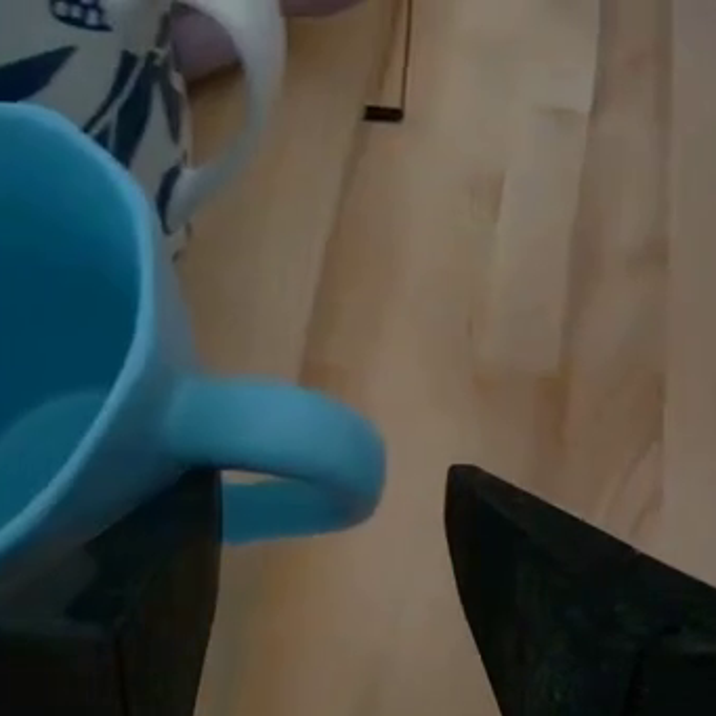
> Is the mug at 76,55 still farther away than 10 cm along the line the tool tip is pointing?
No
> Is the mug at 76,55 left or right of the gripper, and by how much?
Left 5 cm
